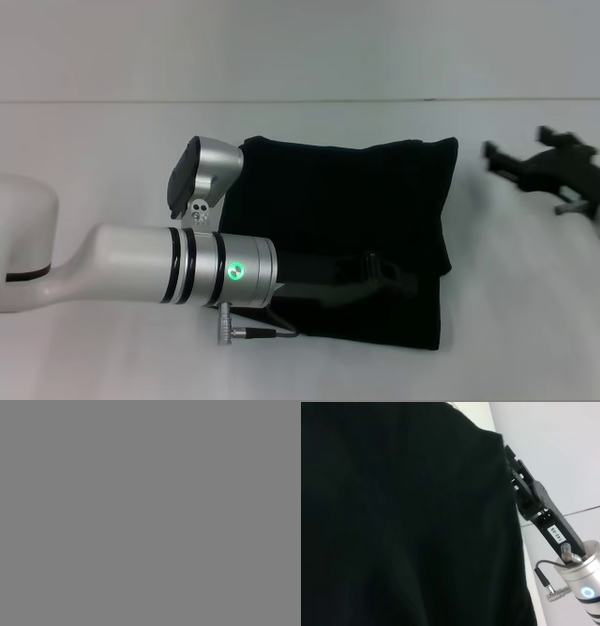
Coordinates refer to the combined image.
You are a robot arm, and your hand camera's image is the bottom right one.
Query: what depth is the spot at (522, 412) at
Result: Approx. 69.0 centimetres.
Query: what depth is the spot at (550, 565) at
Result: Approx. 66.0 centimetres.
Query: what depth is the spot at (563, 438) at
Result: Approx. 65.1 centimetres.
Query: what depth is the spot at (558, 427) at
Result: Approx. 65.6 centimetres.
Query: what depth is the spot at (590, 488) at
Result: Approx. 62.9 centimetres.
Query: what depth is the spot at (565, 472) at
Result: Approx. 65.0 centimetres.
